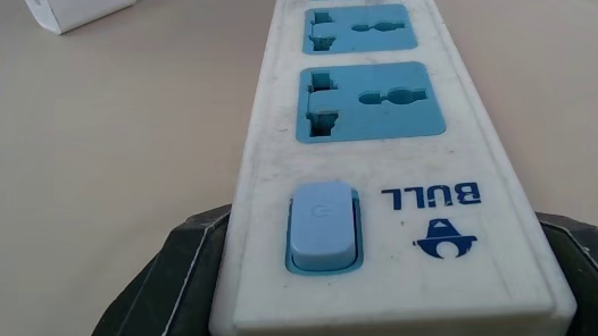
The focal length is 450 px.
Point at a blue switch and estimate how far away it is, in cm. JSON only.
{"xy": [321, 241], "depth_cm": 6.9}
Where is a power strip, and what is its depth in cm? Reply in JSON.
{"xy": [389, 271], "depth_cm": 6.8}
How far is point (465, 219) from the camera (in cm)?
7.4
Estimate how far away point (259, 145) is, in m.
0.094
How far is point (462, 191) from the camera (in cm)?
7.9
